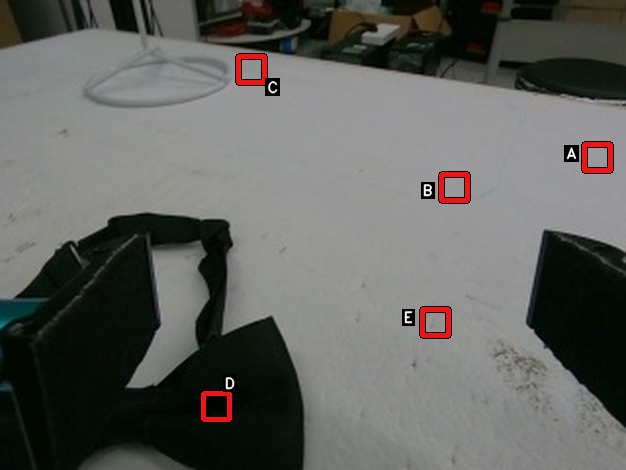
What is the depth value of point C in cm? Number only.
43.0
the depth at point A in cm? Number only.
27.5
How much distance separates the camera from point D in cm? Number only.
12.4
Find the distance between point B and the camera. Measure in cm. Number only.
24.7
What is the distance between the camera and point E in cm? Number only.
16.8
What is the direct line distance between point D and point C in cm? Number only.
37.7
